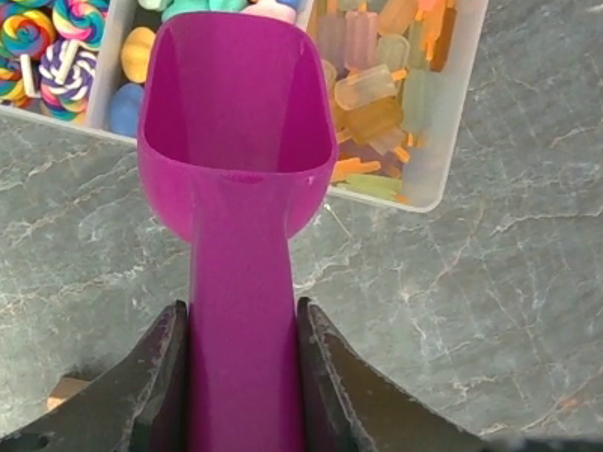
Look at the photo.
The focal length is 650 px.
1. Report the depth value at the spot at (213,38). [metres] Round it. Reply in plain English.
From where the picture was taken, the spot at (213,38) is about 0.24 metres away.
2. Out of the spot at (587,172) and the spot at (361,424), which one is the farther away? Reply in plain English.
In this photo, of the spot at (587,172) and the spot at (361,424), the more distant one is the spot at (587,172).
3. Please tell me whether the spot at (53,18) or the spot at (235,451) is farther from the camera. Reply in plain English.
Looking at the spot at (53,18) and the spot at (235,451), the one further back is the spot at (53,18).
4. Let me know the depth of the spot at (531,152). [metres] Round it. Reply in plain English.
The camera is separated from the spot at (531,152) by 0.34 metres.
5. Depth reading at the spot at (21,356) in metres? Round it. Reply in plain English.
The camera is separated from the spot at (21,356) by 0.30 metres.
